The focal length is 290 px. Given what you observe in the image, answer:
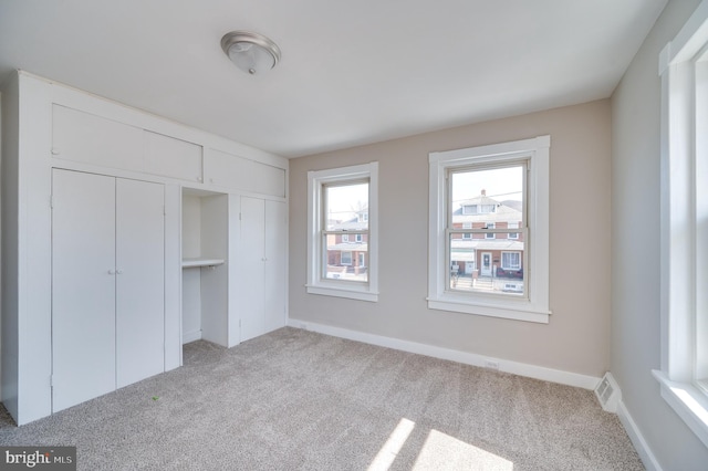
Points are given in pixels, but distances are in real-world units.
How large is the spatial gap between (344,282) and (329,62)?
2697 millimetres

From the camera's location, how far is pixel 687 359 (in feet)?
4.51

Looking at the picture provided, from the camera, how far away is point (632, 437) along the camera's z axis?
1.84 meters

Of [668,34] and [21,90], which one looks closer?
[668,34]

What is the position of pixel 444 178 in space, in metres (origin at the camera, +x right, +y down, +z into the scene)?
(1.00, -0.63, 3.16)

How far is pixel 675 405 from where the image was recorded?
1.32 meters

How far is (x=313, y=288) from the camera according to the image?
4.03m

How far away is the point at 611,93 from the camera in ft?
7.68

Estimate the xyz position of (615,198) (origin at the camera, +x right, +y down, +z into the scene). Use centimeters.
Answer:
(209, -30, 229)

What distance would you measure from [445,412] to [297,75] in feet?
9.04

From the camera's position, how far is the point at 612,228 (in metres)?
2.36

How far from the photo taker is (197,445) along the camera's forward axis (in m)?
1.84

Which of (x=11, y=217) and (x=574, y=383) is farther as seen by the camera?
(x=574, y=383)

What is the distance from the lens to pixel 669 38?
56.5 inches

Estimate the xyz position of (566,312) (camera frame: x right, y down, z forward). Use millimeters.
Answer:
(1907, 688, 2564)

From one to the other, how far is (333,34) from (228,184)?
7.59 feet

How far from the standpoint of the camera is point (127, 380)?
257 centimetres

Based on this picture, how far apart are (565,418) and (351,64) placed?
2.96 meters

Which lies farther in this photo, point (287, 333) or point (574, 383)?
point (287, 333)

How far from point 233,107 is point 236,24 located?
1101mm

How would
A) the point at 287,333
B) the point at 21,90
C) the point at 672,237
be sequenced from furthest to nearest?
the point at 287,333 → the point at 21,90 → the point at 672,237

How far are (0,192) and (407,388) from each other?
3.64m

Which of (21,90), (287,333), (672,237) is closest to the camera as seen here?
(672,237)
